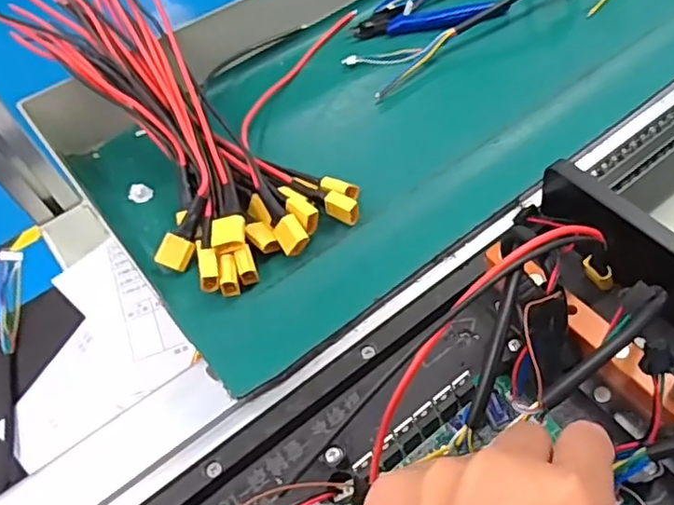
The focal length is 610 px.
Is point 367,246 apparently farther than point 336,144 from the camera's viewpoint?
No

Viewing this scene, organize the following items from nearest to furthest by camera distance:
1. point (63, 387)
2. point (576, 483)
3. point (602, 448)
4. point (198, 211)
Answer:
point (576, 483), point (602, 448), point (198, 211), point (63, 387)

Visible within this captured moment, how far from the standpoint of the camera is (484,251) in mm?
334

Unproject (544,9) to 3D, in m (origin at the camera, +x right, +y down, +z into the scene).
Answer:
(0.158, -0.184, 0.447)

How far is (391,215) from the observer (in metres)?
0.354

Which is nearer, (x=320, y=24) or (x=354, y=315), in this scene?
(x=354, y=315)

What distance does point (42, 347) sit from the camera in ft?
1.619

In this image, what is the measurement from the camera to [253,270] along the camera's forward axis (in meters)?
0.338

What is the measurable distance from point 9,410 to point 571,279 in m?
0.387

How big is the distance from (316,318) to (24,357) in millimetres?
269

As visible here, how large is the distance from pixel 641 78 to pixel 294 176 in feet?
0.778

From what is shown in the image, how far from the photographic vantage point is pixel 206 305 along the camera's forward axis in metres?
0.340

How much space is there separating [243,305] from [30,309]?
0.249m

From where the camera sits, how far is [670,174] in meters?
0.503

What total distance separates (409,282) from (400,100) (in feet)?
0.477

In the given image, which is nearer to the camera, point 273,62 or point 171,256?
point 171,256

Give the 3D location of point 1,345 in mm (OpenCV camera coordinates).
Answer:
(-236, 68, 494)

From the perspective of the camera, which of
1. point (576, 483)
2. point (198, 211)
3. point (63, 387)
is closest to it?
point (576, 483)

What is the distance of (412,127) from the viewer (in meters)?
0.397

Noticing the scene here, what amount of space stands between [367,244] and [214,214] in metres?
0.084

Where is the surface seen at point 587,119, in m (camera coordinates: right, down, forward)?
(0.160, -0.085, 0.370)

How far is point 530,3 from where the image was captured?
1.480 feet

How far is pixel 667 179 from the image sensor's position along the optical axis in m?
0.496
